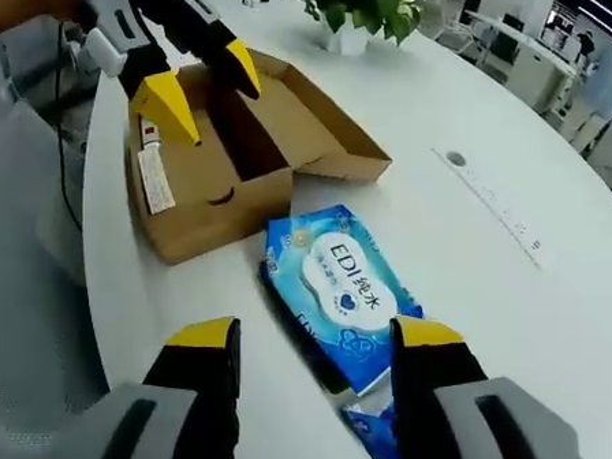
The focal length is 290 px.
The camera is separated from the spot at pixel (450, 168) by 437 mm.
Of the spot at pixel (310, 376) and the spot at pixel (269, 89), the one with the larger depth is the spot at pixel (269, 89).
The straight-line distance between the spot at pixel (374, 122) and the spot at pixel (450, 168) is 160 mm.
